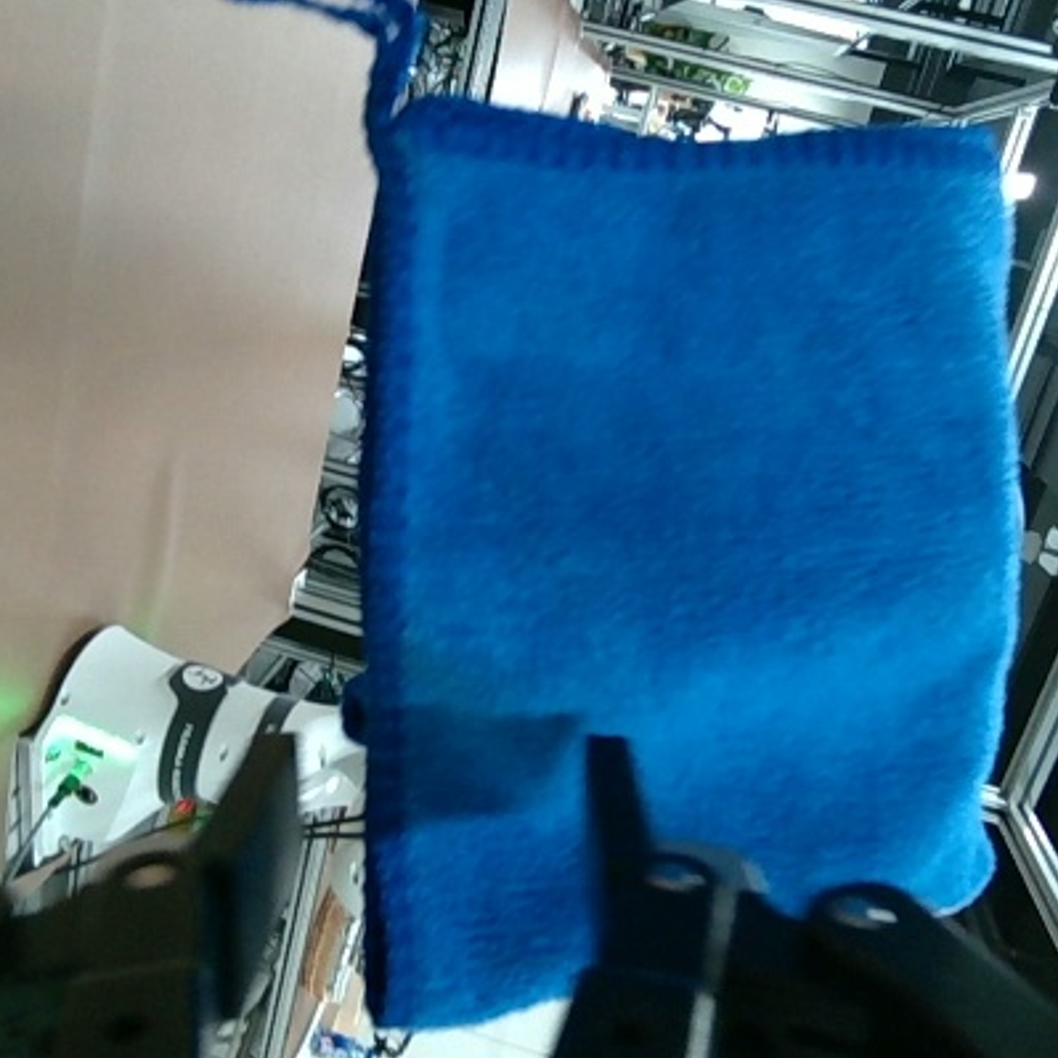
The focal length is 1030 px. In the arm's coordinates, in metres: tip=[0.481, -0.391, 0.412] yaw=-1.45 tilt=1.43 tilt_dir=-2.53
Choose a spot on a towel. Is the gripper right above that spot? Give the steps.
Towel: at (693, 510)
Spot straight below the gripper: left of the picture
Offset right in the picture ≈ 0.054 m
Offset up in the picture ≈ 0.027 m
Picture right, in the arm's axes = (cos(yaw), sin(yaw)) = (cos(-1.45), sin(-1.45)) = (0.121, -0.993)
Picture up, in the arm's axes = (-sin(yaw), cos(yaw)) = (0.993, 0.121)
Move = offset right * picture right + offset up * picture up = 0.054 * (0.121, -0.993) + 0.027 * (0.993, 0.121) = (0.033, -0.050) m
New position = tip + move = (0.481, -0.391) + (0.033, -0.050) = (0.514, -0.441) m
Length of the move = sqrt(0.033^2 + (-0.050)^2) = 0.060 m
Lined up (within 0.02 m)? 0.060 >= 0.02, so no
